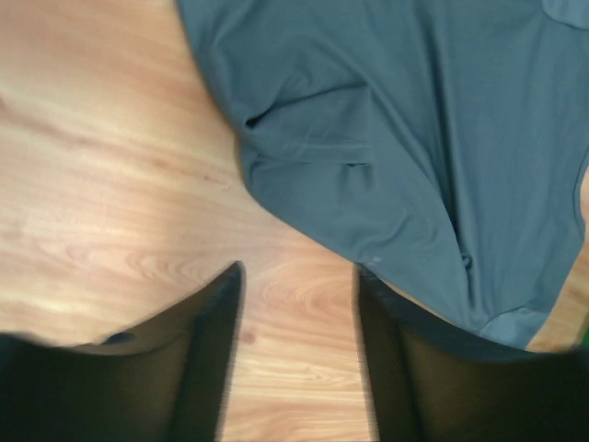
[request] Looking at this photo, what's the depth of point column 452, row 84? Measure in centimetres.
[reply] 37.8cm
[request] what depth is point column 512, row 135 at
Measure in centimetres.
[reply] 42.9cm
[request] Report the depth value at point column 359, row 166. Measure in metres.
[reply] 0.355m
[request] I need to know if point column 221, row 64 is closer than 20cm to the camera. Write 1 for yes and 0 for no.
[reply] 0
